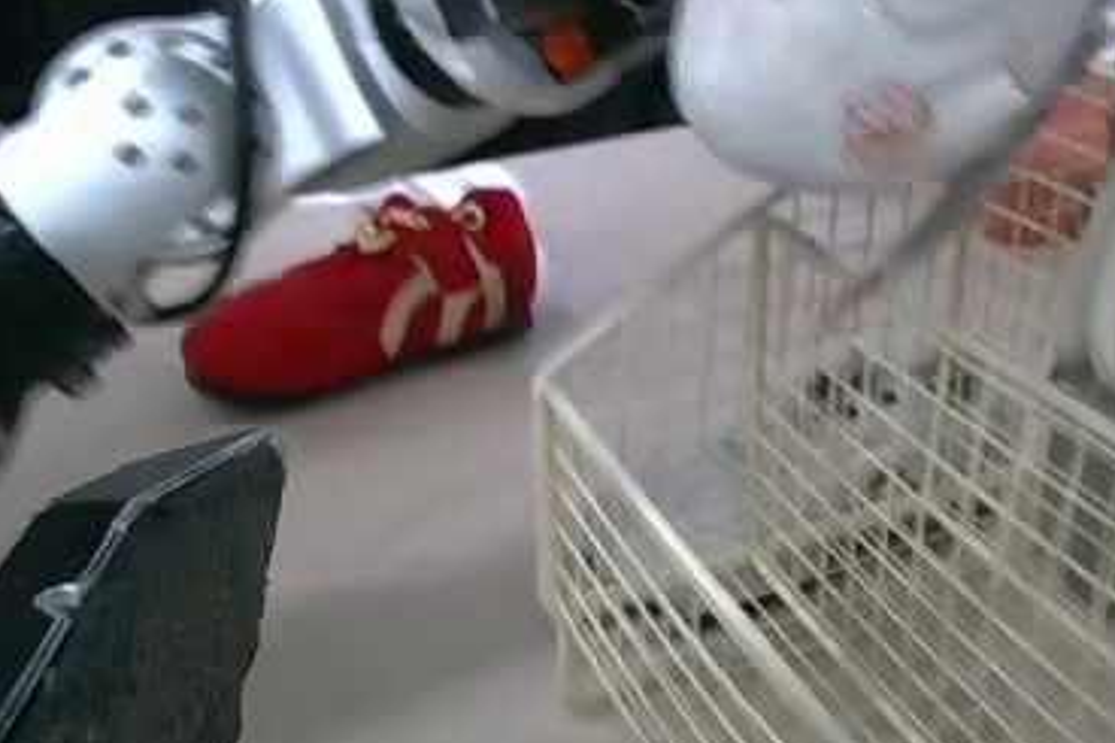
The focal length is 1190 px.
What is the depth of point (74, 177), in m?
0.26
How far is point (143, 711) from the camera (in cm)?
7.4
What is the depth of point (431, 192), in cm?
51.1
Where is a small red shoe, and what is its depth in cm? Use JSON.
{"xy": [428, 280], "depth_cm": 48.6}
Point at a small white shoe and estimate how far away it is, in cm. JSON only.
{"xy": [919, 7], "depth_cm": 17.4}
